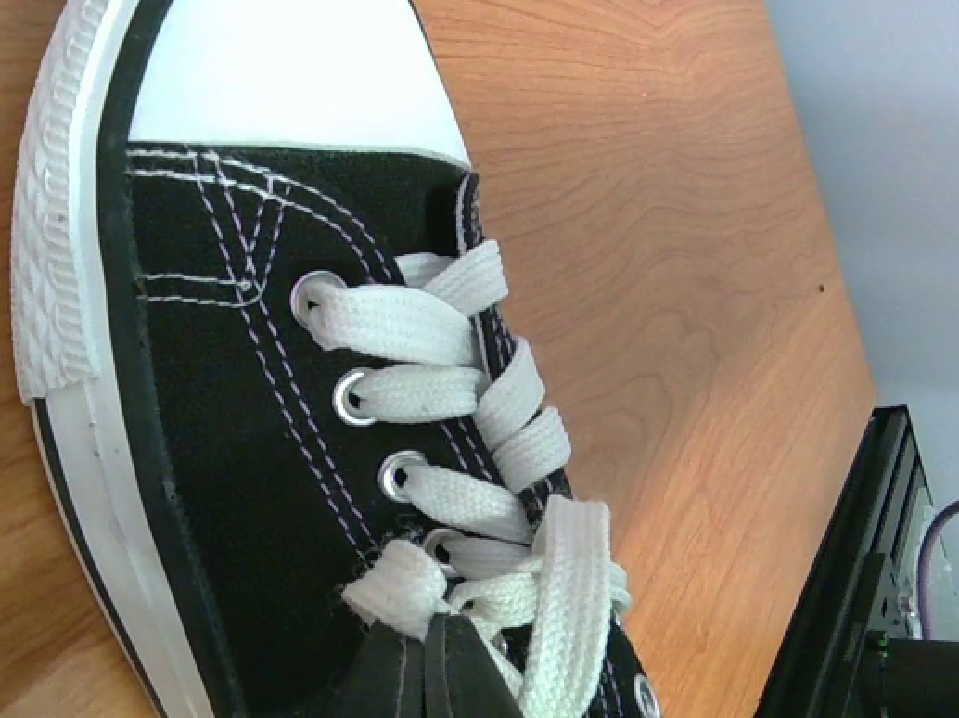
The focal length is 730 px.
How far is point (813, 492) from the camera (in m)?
0.399
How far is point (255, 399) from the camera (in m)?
0.110
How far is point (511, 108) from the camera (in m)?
0.238
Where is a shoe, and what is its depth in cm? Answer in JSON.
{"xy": [281, 386], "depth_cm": 11.3}
